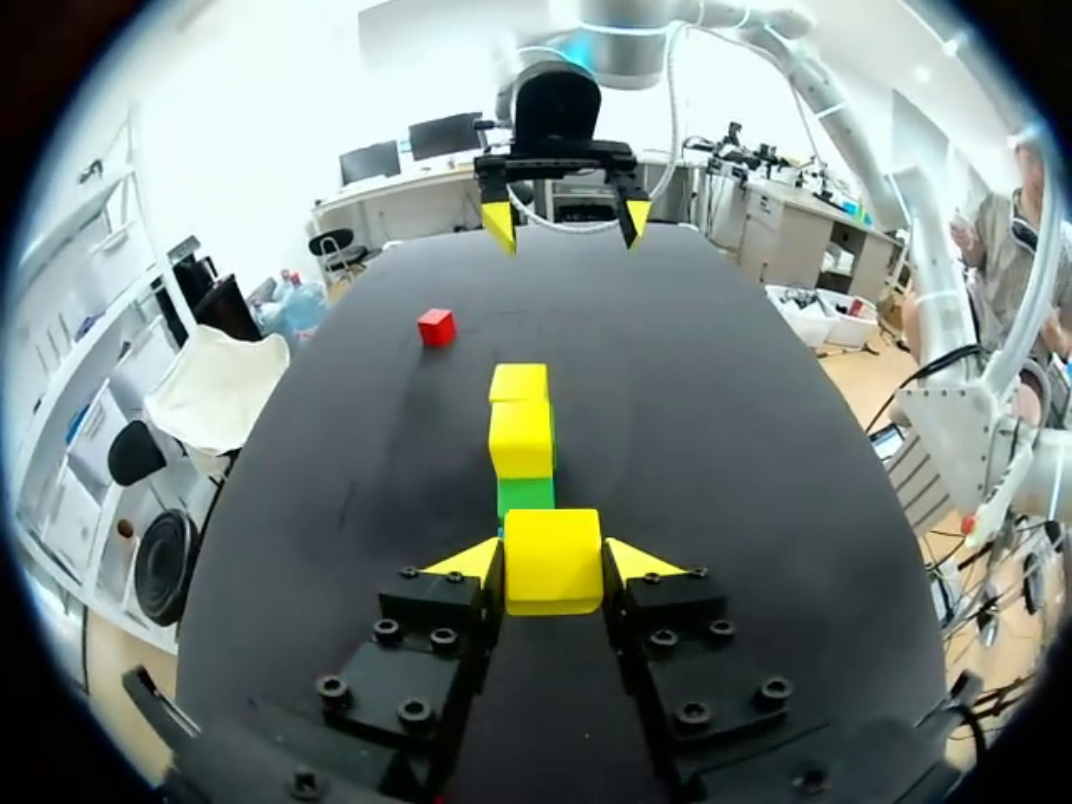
(1) What's the yellow cube at [520, 434]'s width? Report lengths in millimeters.
Solution: 31
(2) Can you tell how far the red cube at [438, 327] is from the camera? Report lengths in millimeters.
Solution: 366
(3) Range to the yellow cube at [520, 434]? Report lengths in millimeters.
Solution: 175
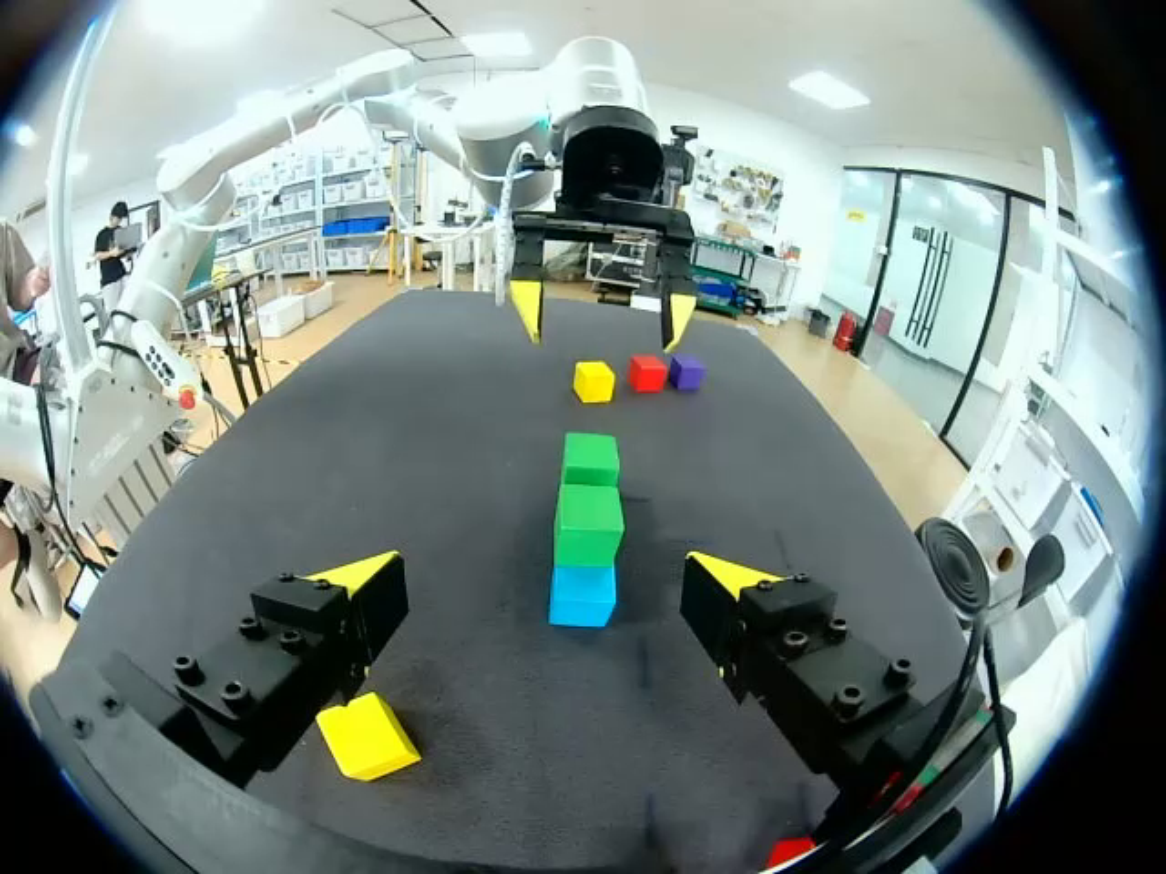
(4) What's the green cube at [589, 518]'s width? Report lengths in millimeters.
Solution: 31
(5) Can you tell how far the red cube at [649, 372] is from the camera? Report lengths in millimeters.
Solution: 401
(6) Range to the purple cube at [685, 372]? Report lengths in millimeters.
Solution: 414
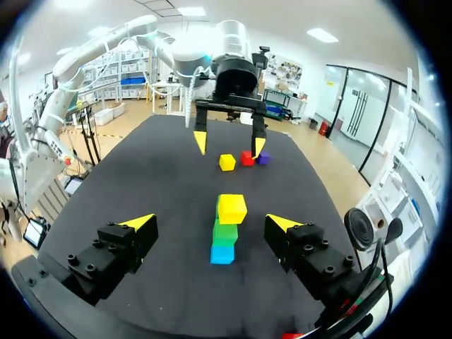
(7) Can you tell how far the yellow cube at [233, 210] is from the camera? Report lengths in millimeters.
Solution: 177
(8) Range to the blue cube at [222, 254]? Report lengths in millimeters.
Solution: 180
